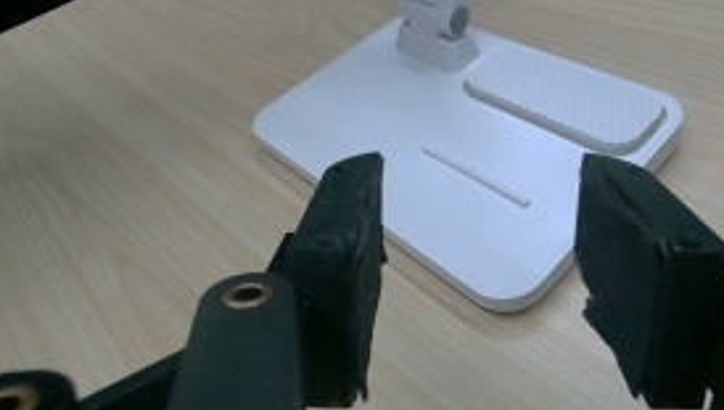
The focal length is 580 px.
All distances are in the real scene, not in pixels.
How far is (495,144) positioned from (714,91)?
0.11 m

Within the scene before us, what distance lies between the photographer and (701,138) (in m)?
0.23

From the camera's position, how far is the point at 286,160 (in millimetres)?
267

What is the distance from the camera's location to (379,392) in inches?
7.39

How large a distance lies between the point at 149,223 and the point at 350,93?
0.11m

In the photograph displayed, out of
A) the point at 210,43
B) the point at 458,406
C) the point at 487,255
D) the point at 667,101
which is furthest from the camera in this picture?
the point at 210,43

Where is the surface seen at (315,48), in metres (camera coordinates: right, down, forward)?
(-0.028, -0.096, 0.351)

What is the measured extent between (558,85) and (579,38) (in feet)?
0.24

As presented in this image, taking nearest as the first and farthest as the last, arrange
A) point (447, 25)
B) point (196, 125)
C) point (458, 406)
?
point (458, 406) < point (447, 25) < point (196, 125)

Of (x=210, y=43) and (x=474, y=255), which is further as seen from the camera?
(x=210, y=43)

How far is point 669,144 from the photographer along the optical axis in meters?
0.22

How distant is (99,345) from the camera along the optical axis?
23.0 centimetres

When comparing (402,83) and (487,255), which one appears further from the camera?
(402,83)

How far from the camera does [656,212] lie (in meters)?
0.07

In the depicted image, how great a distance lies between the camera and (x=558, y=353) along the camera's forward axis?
182mm

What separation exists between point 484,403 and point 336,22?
26.9 centimetres

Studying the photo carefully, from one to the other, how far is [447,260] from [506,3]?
0.678 feet

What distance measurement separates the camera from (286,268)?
0.08 m

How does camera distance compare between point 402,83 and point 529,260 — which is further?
point 402,83

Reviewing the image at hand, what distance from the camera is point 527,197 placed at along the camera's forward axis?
8.33 inches

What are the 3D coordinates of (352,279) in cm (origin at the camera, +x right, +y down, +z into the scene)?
(-0.1, 0.9, 7.4)

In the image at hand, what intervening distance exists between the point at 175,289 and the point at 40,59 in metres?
0.27

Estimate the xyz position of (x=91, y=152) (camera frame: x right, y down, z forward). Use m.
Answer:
(-0.144, -0.029, 0.325)
